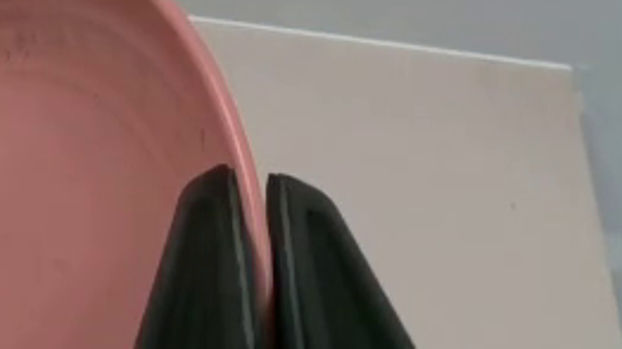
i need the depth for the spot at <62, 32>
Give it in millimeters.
Looks like 155 mm.
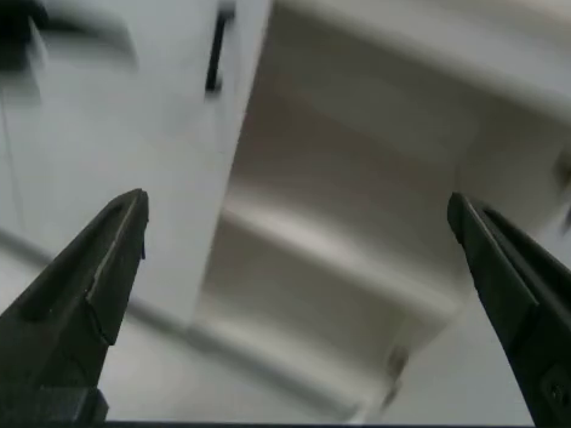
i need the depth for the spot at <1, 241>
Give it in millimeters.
Looks like 872 mm.
